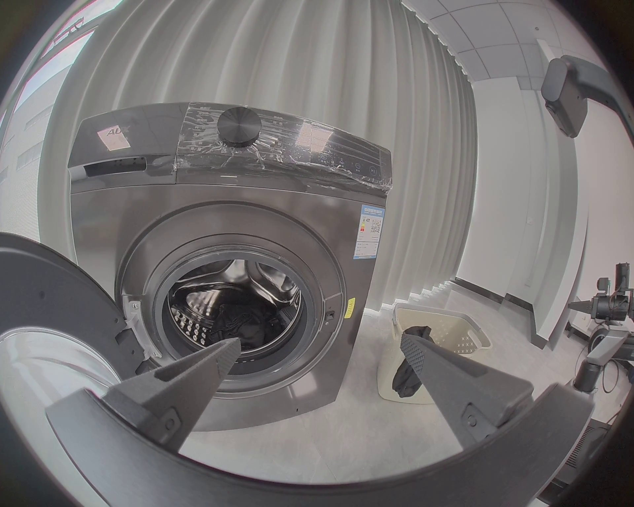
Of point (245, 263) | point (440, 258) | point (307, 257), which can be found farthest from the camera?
point (440, 258)

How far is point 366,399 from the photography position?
0.551m

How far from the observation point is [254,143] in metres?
0.202

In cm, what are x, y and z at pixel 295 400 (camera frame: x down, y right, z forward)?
(44.3, -6.4, 41.8)

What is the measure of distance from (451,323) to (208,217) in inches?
36.98

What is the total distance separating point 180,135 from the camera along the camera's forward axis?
0.519ft

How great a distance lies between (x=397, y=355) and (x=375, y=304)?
675mm

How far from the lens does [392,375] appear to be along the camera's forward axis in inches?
20.63

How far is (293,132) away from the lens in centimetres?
22.3

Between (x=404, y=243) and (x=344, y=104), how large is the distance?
3.072 ft

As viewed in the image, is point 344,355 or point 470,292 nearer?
point 344,355

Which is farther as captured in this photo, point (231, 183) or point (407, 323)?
point (407, 323)

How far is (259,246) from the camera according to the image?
26.7 centimetres

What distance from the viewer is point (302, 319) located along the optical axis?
38.1 cm

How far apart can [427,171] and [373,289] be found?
3.054 feet

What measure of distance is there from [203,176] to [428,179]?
136.6 cm

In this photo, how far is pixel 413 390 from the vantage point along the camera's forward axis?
1.379 ft

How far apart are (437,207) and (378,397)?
4.556ft

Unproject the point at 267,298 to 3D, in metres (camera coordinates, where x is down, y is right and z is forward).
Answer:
(0.167, -0.182, 0.613)

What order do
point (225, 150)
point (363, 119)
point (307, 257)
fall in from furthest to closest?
point (363, 119) > point (307, 257) > point (225, 150)

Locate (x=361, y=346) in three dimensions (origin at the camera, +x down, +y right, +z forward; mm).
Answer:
(509, 249, 854)

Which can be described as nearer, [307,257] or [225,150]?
[225,150]

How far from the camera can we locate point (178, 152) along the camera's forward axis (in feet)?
0.532
